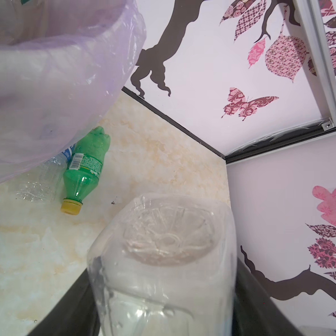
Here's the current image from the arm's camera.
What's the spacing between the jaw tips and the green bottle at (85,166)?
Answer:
The gap is 27.4 cm.
